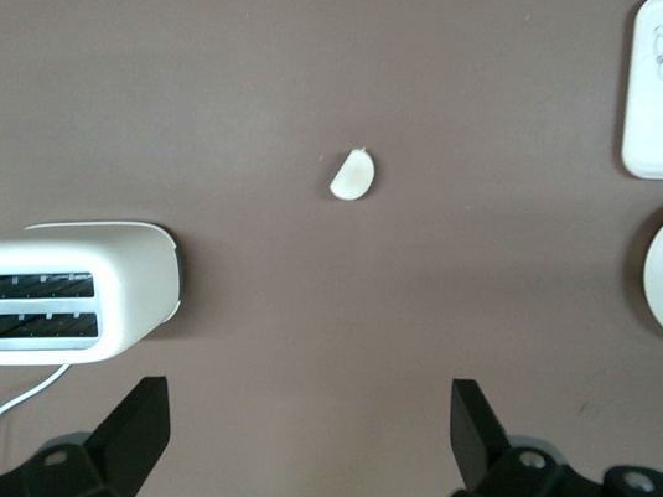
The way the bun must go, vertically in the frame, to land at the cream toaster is down.
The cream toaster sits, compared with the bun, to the left in the photo.
